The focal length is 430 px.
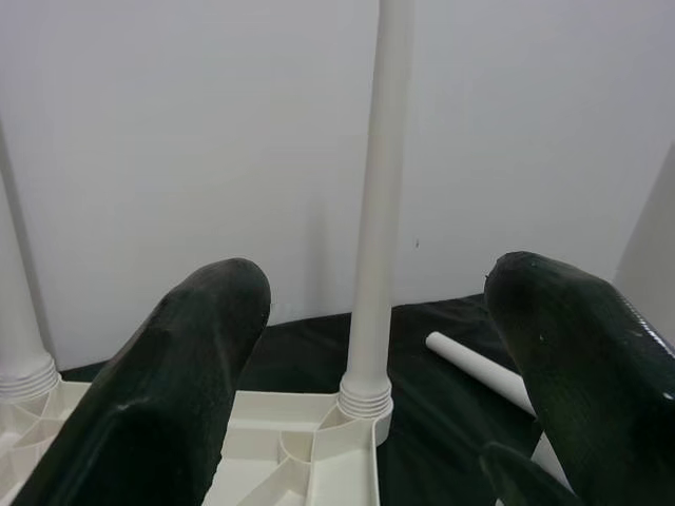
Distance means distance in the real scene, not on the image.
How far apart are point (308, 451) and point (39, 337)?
318 millimetres

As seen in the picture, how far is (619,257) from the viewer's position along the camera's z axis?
878 mm

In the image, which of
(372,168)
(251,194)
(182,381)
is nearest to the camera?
(182,381)

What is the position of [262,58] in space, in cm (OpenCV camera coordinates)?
(-9.4, -21.4, 48.4)

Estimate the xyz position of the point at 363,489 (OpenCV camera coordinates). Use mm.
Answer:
(14, 195, 343)

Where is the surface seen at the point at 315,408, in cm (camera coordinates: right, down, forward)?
(-2.7, 15.1, 40.2)

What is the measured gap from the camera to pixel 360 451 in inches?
14.88

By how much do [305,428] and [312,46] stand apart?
1.366 feet

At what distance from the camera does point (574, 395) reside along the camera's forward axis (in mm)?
69

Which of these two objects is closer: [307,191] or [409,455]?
[409,455]

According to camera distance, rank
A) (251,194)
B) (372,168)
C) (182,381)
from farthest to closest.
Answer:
1. (251,194)
2. (372,168)
3. (182,381)

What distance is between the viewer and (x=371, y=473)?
349 millimetres

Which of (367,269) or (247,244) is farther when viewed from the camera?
(247,244)

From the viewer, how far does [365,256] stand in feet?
1.205

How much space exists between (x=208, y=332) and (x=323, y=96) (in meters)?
0.494

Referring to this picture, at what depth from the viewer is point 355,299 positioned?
1.254ft

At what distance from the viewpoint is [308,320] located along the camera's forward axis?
602 millimetres

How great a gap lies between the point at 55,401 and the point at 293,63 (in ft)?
1.489

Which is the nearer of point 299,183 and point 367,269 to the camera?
point 367,269

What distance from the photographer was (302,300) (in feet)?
1.913

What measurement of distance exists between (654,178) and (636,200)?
0.195 ft

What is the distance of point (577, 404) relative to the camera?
69 mm

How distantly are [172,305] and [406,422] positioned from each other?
420 mm
